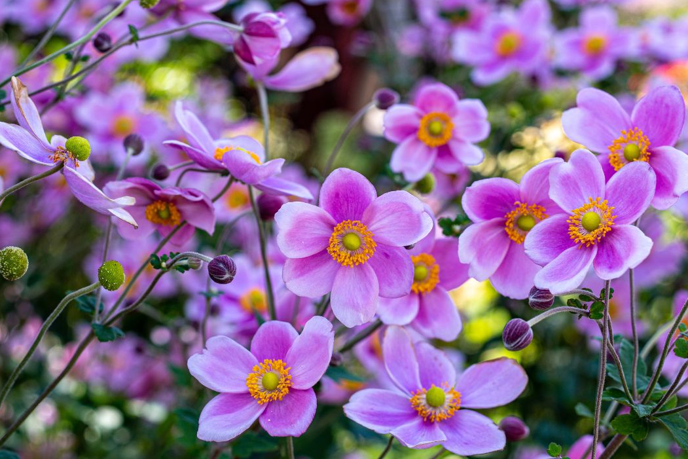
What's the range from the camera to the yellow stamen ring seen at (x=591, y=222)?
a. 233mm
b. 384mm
b
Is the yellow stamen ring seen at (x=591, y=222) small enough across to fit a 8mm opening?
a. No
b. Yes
a
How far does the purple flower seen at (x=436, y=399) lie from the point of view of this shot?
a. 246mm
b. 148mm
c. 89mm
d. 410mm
d
